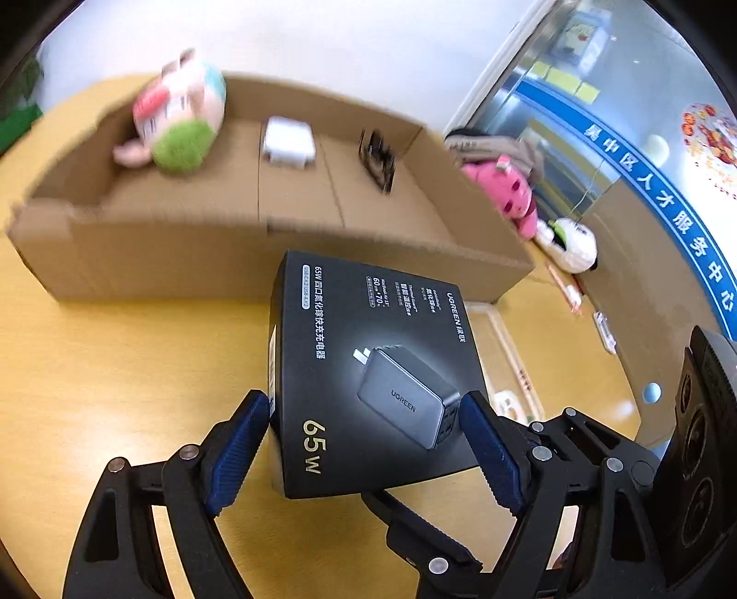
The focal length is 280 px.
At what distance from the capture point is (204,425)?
0.134 metres

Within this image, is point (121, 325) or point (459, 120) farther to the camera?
point (459, 120)

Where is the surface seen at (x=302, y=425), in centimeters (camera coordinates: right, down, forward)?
(-2.1, 3.7, 9.0)

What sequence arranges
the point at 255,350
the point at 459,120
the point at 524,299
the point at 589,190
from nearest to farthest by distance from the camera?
the point at 255,350
the point at 524,299
the point at 589,190
the point at 459,120

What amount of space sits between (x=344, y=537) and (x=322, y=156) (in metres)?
0.423

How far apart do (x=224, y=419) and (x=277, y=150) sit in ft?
0.966

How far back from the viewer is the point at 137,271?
0.124 meters

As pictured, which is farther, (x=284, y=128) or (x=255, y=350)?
(x=284, y=128)

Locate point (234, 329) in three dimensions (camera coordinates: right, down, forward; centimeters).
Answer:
(-8.7, 0.8, 17.6)

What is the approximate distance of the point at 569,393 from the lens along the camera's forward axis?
0.308 metres

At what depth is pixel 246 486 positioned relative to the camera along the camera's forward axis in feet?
0.413

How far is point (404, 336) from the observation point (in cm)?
12.5

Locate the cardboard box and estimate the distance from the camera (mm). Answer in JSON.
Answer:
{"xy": [184, 258], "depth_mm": 130}

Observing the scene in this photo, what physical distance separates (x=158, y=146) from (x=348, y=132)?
31.8 cm

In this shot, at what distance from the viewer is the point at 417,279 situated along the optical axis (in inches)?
5.73

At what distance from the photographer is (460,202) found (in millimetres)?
354

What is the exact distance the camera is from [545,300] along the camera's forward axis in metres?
0.427

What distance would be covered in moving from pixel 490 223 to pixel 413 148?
0.241 meters
